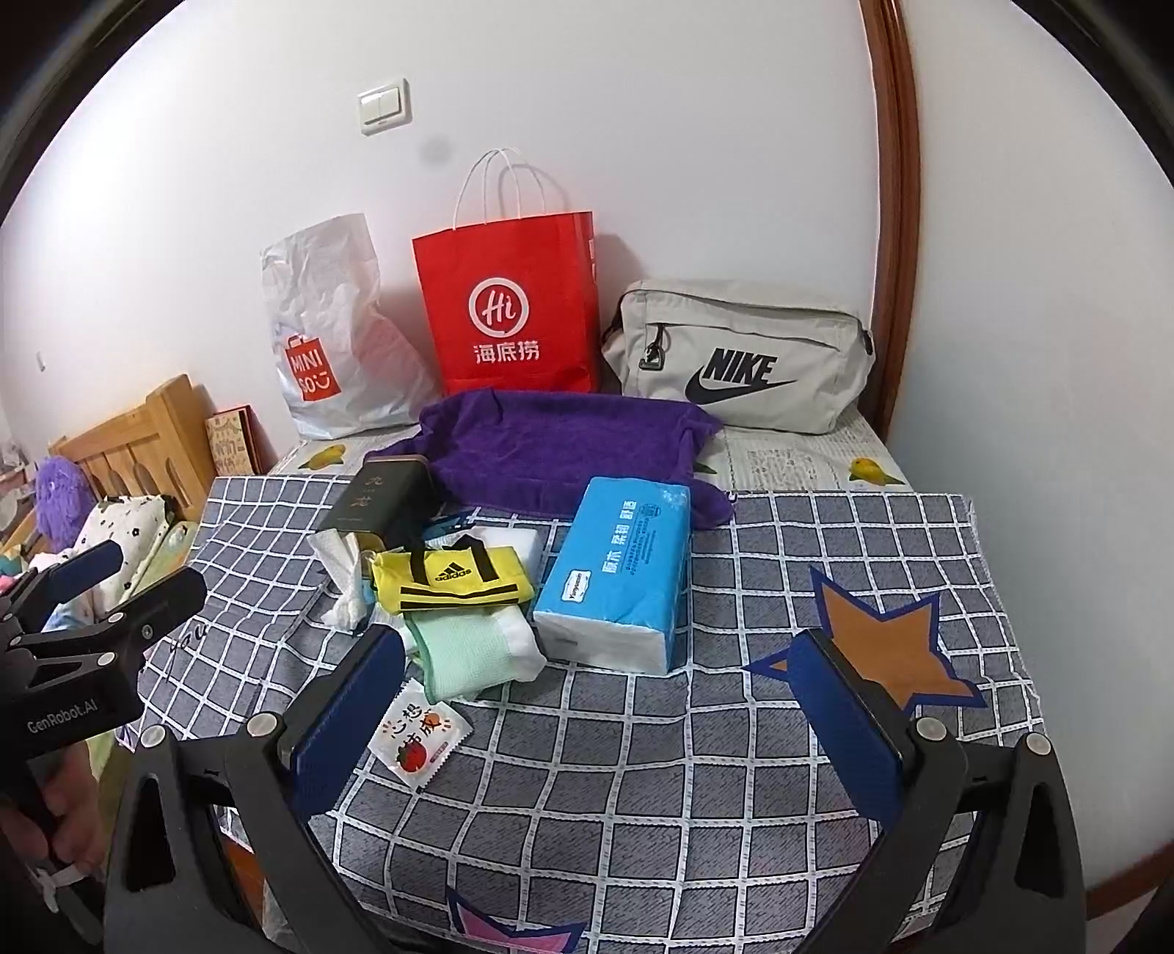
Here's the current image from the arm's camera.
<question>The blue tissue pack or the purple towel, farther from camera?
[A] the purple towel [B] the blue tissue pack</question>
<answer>A</answer>
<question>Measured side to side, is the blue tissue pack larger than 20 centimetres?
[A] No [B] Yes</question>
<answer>A</answer>
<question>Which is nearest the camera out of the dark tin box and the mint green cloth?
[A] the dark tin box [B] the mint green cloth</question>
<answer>B</answer>
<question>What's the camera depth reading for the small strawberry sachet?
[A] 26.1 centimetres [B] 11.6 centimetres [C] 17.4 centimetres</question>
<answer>A</answer>
